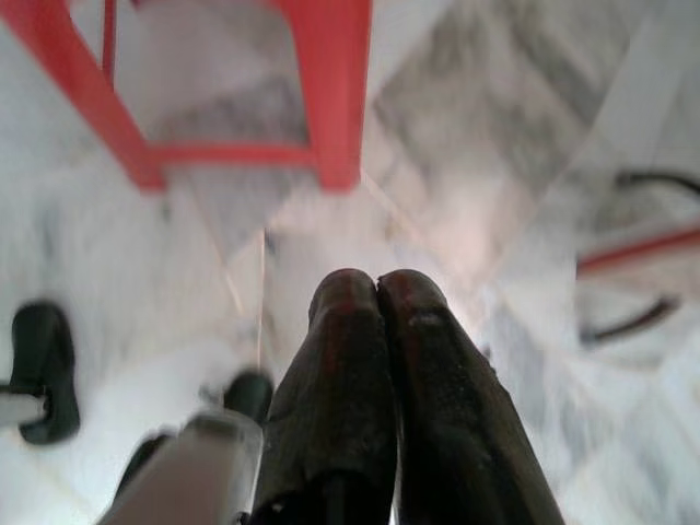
**Question:** Who's farther from the camera here, the surface at (x=615, y=43) or the red plastic stool seen at (x=334, y=98)?
**Answer:** the surface at (x=615, y=43)

**Question:** Where along the depth axis is the surface at (x=65, y=461), counting from the camera? (in centimetres)
**Answer:** about 61.5 centimetres

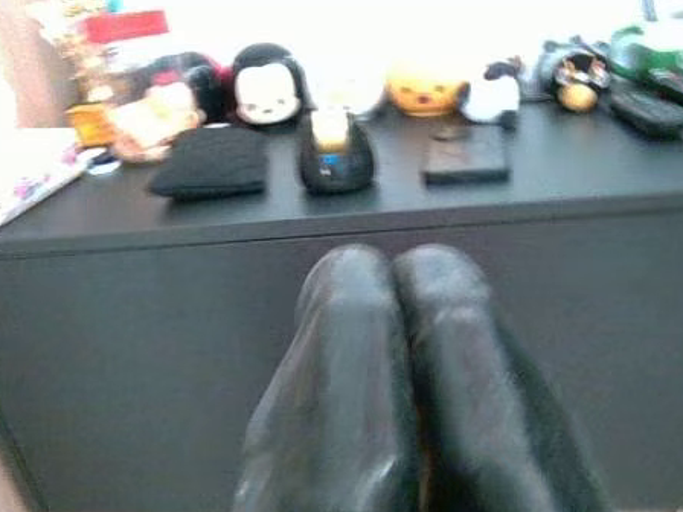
**Question:** Who's farther from the camera here, the surface at (x=3, y=14) or the surface at (x=183, y=290)?
**Answer:** the surface at (x=3, y=14)

**Question:** Where along the depth axis is the surface at (x=171, y=78), counting from the camera? (in centimetres)
**Answer:** about 73.4 centimetres

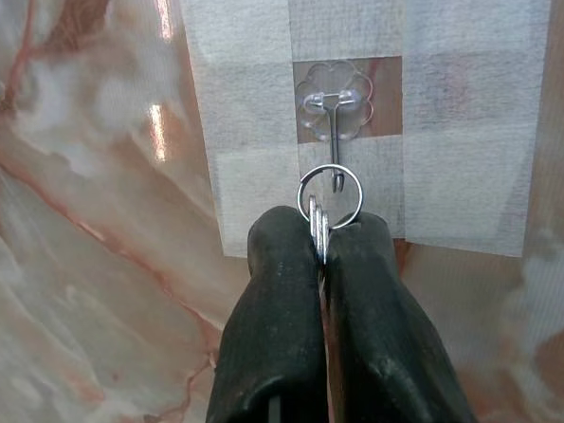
**Question:** Who's farther from the camera here, the surface at (x=122, y=116) or the surface at (x=491, y=37)?
**Answer:** the surface at (x=122, y=116)

**Question:** Where along the depth axis is the surface at (x=69, y=410), counting from the camera? (in centimetres)
**Answer:** about 23.5 centimetres

